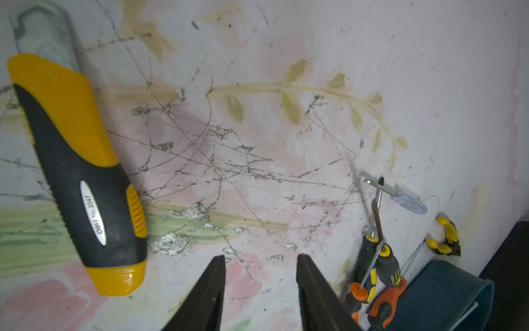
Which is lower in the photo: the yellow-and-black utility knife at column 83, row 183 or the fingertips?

the fingertips

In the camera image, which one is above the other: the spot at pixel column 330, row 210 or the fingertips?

the spot at pixel column 330, row 210

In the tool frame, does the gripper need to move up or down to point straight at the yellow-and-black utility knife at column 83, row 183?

up

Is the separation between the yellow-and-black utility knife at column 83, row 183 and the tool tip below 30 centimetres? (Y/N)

Y

